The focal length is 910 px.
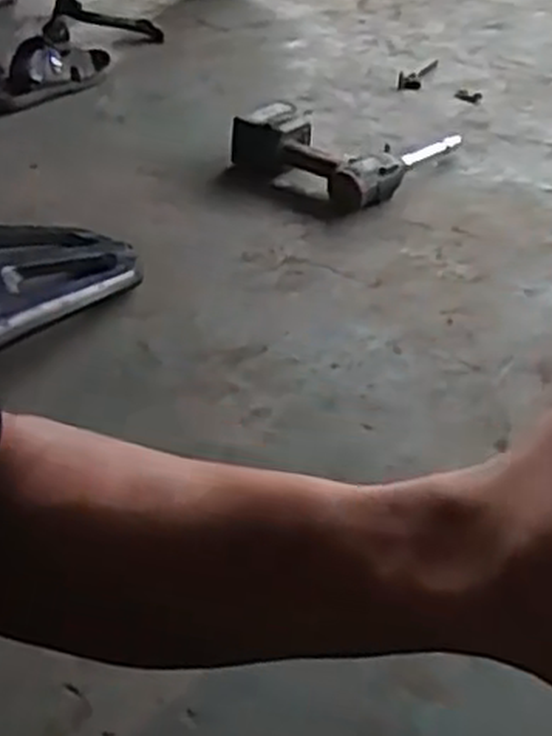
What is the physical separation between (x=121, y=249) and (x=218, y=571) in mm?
888

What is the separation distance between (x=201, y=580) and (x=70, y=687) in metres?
0.477

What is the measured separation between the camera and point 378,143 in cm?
138.7

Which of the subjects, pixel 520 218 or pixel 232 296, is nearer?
pixel 232 296

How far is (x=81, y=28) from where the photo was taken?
1718mm

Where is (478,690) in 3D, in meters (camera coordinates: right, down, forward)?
(0.150, 0.240, 0.701)

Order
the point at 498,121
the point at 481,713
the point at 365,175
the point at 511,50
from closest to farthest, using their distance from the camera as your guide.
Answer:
1. the point at 481,713
2. the point at 365,175
3. the point at 498,121
4. the point at 511,50

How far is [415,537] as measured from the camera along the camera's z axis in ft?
0.649

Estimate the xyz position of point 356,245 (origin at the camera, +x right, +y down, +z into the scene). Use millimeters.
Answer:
(103, -159, 1172)

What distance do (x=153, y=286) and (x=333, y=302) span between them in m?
0.220

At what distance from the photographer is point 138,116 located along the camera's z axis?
4.907 ft

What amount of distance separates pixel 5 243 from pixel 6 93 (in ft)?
1.720

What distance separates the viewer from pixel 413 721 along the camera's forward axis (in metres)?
0.686

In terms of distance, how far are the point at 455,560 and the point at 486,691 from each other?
56.6cm

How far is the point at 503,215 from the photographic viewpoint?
124.2 centimetres

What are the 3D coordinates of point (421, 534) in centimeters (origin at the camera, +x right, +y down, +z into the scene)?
(3.1, 3.5, 19.7)

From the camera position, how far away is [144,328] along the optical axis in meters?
1.052

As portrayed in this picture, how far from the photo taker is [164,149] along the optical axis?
1.403 m

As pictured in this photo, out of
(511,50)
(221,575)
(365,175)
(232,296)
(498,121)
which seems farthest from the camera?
(511,50)

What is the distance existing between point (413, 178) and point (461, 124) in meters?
0.217

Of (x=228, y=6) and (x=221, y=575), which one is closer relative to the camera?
(x=221, y=575)

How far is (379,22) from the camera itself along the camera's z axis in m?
1.856

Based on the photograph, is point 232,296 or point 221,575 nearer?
point 221,575
